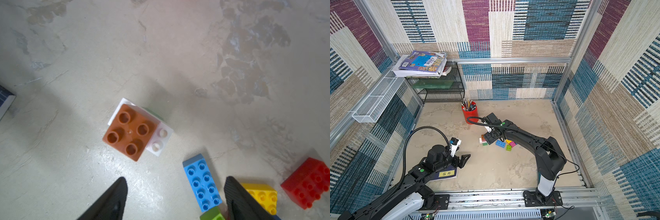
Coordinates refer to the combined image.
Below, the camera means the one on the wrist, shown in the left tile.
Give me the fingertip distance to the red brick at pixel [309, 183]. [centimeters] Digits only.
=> 22
